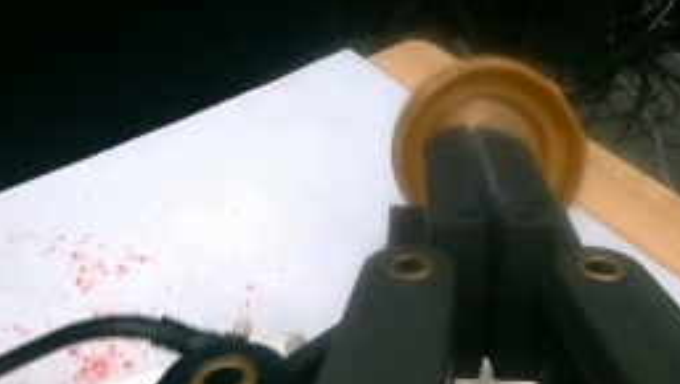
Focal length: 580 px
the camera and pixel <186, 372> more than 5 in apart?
No.
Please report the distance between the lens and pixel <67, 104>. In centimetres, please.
86.2
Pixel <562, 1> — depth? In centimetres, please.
142.0
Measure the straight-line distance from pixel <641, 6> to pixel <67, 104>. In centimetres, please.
154.8
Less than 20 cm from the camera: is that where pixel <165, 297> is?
No.
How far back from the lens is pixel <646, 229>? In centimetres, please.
43.2
